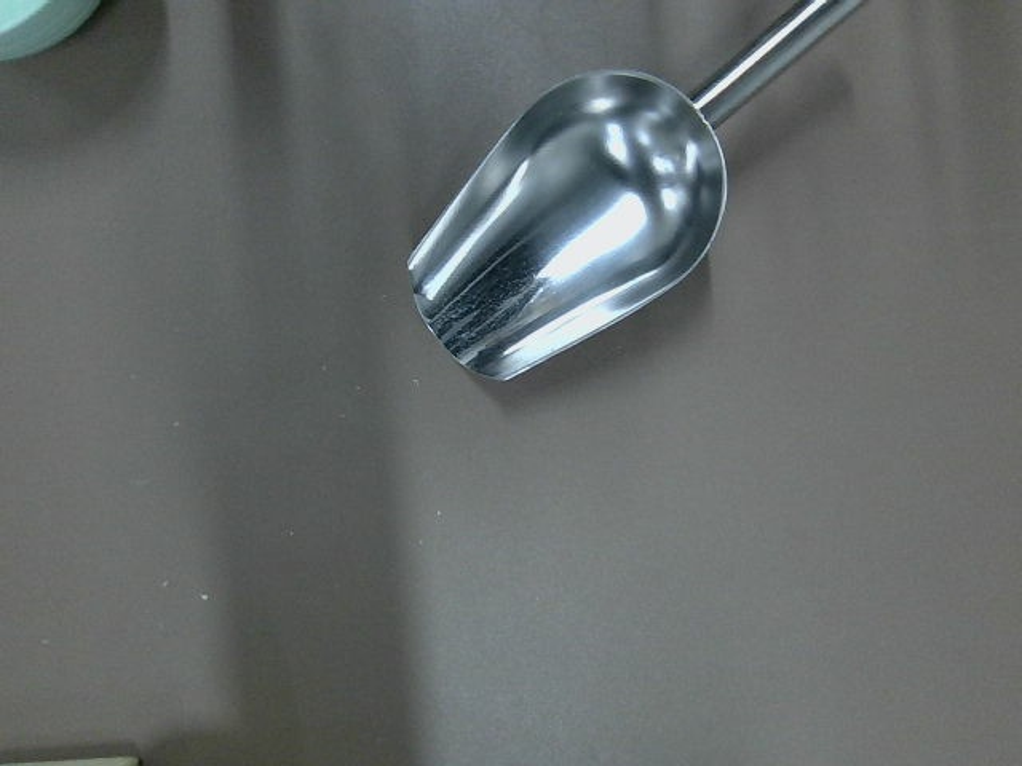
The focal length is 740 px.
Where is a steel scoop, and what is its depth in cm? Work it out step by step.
Position in the image: (567, 221)
Endpoints: (562, 83), (714, 236)
Size in pixels = sqrt((714 - 562)^2 + (236 - 83)^2) = 216 px
Actual size ≈ 9.1 cm
Depth = focal length * actual size / size in pixels = 740 * 9.1 / 216 = 31.2 cm
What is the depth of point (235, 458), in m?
0.351
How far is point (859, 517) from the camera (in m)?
0.351
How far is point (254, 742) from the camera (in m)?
0.353
